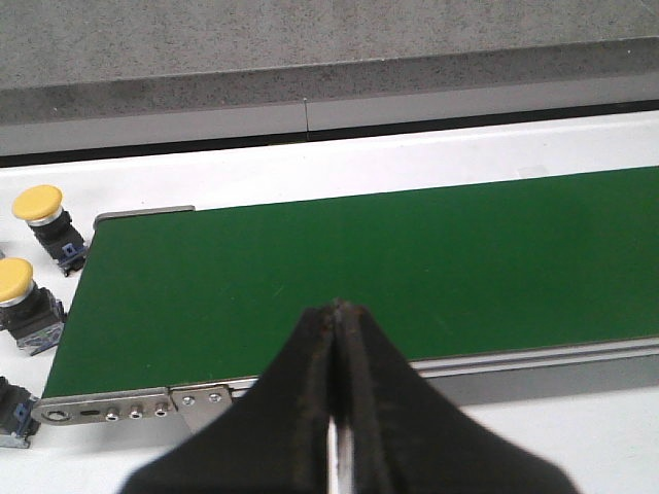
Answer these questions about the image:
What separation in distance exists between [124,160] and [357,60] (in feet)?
0.91

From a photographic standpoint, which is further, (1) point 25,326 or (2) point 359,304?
(1) point 25,326

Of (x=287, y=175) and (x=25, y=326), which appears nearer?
(x=25, y=326)

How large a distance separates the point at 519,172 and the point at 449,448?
499 millimetres

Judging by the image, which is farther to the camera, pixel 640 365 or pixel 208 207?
pixel 208 207

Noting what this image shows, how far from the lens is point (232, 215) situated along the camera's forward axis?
398mm

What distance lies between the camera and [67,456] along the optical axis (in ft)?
1.12

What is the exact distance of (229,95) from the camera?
1.691 feet

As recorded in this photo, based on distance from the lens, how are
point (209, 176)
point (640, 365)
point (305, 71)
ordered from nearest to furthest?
point (640, 365), point (305, 71), point (209, 176)

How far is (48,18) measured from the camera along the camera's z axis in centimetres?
59.2

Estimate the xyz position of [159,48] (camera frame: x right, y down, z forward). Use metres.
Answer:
(-0.179, -0.183, 0.531)

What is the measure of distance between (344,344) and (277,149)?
48.2 centimetres

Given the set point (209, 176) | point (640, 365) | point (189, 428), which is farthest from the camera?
point (209, 176)

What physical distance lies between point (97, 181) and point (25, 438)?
0.903 feet

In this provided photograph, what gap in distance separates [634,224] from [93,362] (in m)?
0.38

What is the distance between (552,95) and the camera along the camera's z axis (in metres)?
0.56

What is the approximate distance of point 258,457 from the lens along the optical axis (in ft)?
0.20

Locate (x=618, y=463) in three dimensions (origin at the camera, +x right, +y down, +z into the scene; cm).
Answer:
(18.3, 15.3, 32.4)

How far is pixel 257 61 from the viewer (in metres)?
0.51

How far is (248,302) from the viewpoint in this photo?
34.0 cm

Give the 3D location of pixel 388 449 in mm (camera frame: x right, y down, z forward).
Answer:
(7, 27, 62)

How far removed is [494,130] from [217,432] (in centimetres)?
56.1

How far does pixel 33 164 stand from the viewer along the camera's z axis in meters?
0.56
